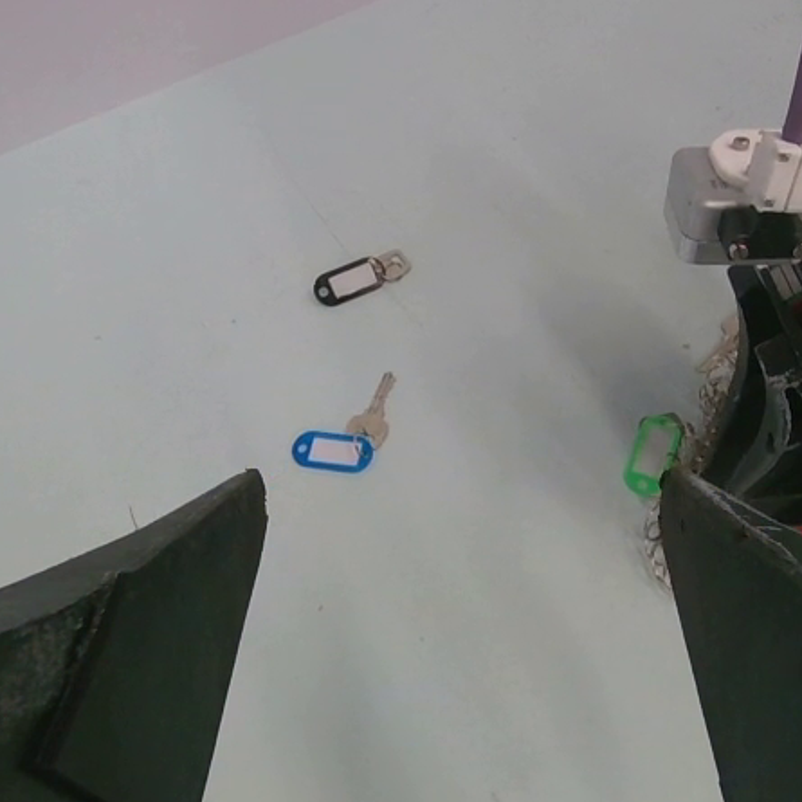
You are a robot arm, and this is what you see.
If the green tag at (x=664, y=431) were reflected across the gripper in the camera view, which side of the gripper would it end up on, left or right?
Left.

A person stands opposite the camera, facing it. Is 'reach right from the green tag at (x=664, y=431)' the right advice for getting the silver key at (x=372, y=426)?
Yes.

